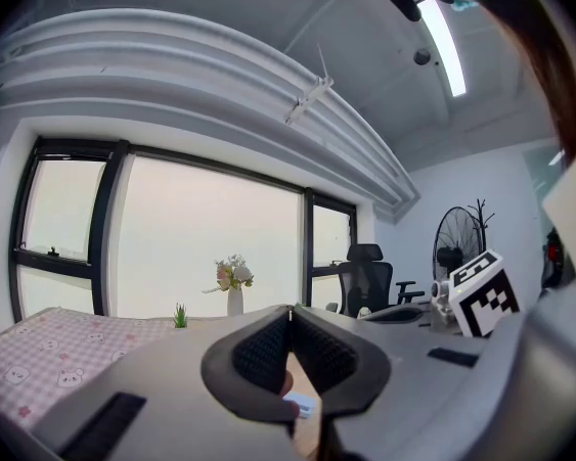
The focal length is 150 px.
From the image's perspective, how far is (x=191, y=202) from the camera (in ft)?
3.426

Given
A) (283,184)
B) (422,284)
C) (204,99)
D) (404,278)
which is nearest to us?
(204,99)

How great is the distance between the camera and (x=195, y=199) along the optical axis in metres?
1.063

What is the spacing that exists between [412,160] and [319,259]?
2.513 m

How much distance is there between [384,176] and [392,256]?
1.367 meters

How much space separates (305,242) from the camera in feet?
4.999

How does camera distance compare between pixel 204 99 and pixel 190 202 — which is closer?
pixel 204 99

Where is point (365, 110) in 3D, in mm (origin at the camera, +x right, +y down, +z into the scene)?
(1204, -1871, 1891)

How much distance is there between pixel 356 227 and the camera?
2064mm

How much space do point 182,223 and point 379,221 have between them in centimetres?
231.9

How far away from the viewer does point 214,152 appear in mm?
996

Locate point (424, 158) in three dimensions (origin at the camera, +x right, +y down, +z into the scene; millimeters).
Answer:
(2363, -1253, 2016)

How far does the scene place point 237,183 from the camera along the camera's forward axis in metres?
1.264

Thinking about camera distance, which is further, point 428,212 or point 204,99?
point 428,212

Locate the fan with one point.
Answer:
[458,259]

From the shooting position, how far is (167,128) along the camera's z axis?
2.241ft

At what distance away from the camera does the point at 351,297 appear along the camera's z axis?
1320 millimetres

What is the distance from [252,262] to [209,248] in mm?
366
